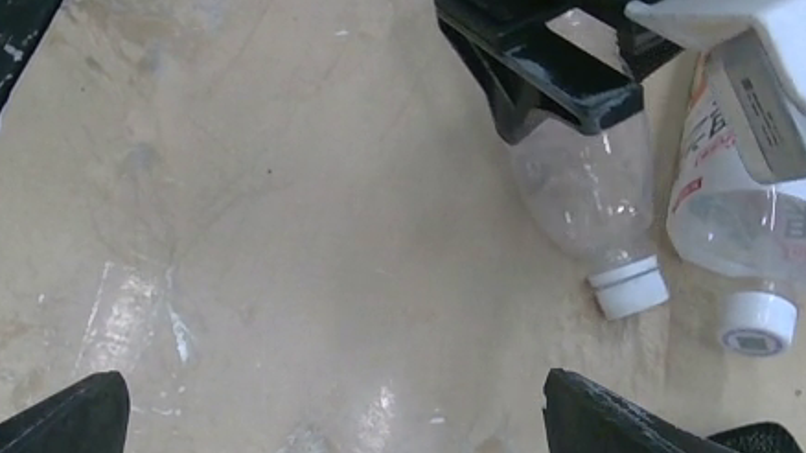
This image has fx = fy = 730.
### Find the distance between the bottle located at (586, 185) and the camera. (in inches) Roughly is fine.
About 15 inches

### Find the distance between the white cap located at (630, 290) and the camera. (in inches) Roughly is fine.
About 13 inches

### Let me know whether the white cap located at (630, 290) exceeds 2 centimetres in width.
Yep

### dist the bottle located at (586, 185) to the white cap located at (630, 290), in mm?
About 67 millimetres

